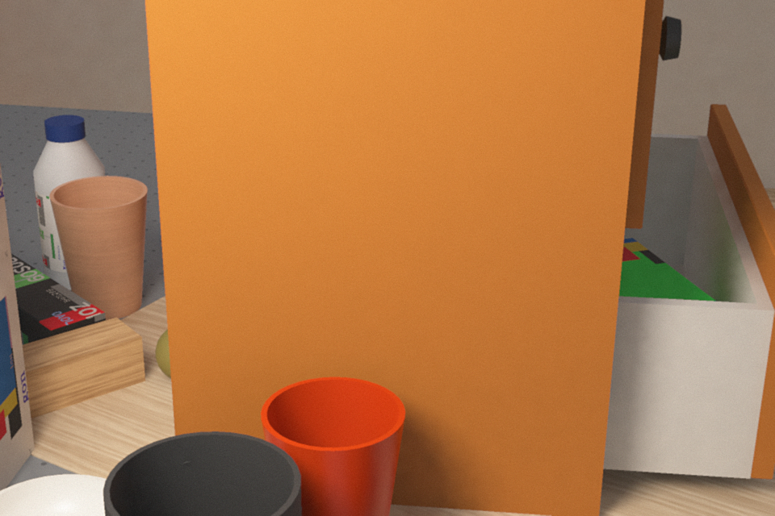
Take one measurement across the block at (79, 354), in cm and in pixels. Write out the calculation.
Actual span ≈ 4.8 cm
Edges: (72, 331), (92, 397)
Span in the image = sqrt((92 - 72)^2 + (397 - 331)^2) = 69 px
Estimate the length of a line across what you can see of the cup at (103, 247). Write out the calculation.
Actual span ≈ 6.0 cm
Edges: (60, 245), (143, 249)
Span in the image = sqrt((143 - 60)^2 + (249 - 245)^2) = 83 px
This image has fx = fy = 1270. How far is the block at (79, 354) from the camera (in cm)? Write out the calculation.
Depth = focal length * actual span / span in the image = 1270 * 4.8 / 69 = 88.3 cm
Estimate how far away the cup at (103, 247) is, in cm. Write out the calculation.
Depth = focal length * actual span / span in the image = 1270 * 6.0 / 83 = 91.8 cm
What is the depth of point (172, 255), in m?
0.690
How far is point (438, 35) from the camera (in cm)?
62.6
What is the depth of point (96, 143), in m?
1.337
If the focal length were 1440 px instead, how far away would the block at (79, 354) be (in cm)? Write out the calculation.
Depth = focal length * actual span / span in the image = 1440 * 4.8 / 69 = 100.2 cm
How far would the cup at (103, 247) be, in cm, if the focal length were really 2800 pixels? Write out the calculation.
Depth = focal length * actual span / span in the image = 2800 * 6.0 / 83 = 202.4 cm
